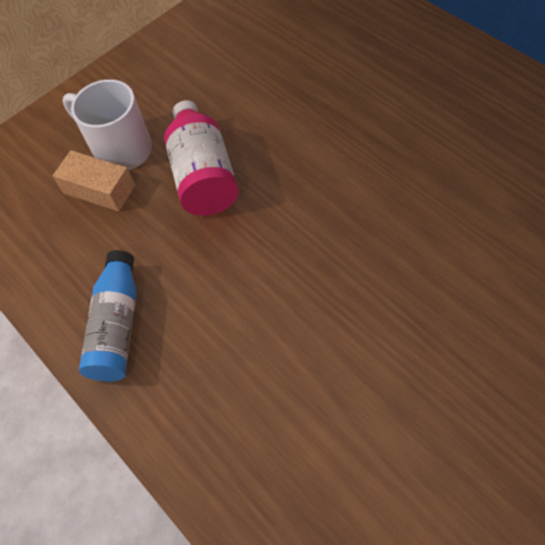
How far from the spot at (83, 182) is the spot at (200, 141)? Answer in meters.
0.15
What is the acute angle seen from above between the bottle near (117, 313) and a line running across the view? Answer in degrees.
89
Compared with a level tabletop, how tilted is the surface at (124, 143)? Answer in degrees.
90
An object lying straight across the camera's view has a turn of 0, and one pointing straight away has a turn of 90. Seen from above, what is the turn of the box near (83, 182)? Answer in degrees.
24
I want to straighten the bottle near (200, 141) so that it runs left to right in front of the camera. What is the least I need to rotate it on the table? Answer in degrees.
74
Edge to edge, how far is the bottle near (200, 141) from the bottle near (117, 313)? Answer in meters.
0.08
